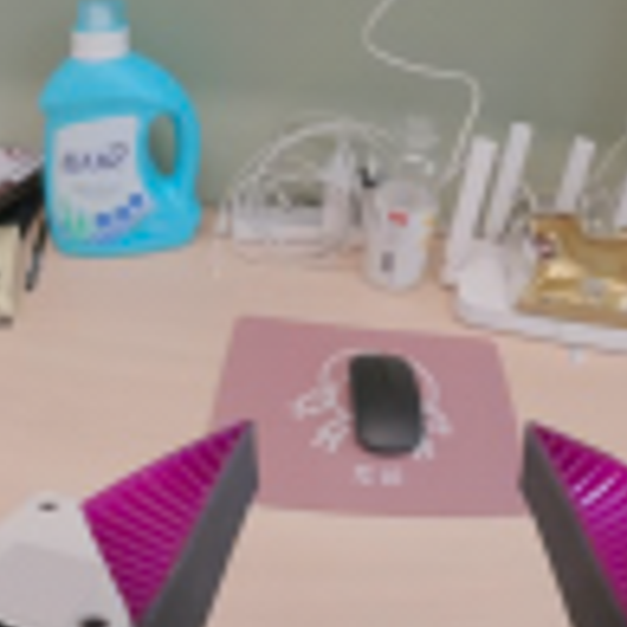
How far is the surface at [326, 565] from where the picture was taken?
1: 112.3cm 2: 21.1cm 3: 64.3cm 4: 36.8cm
4
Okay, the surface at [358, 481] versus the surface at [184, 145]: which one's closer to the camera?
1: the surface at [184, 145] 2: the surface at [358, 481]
2
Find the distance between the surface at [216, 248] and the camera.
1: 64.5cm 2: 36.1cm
1
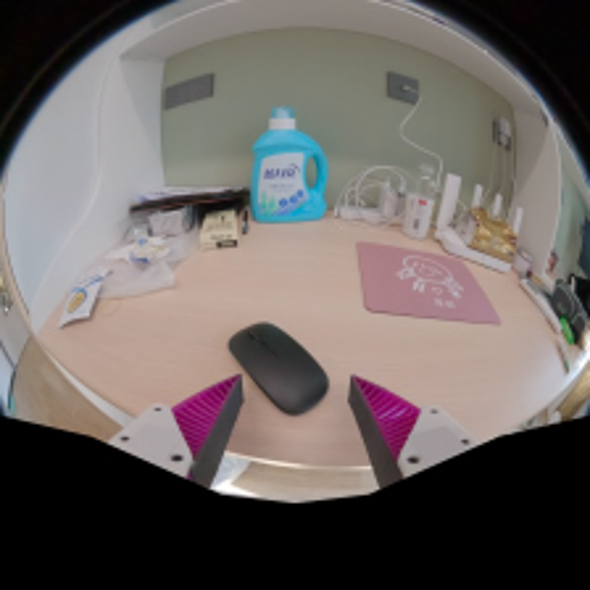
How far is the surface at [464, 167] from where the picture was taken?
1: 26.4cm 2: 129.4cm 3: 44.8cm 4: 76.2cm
3
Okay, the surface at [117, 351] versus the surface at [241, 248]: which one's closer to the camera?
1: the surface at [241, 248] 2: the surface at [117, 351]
2
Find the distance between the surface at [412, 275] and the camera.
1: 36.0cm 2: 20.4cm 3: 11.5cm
1
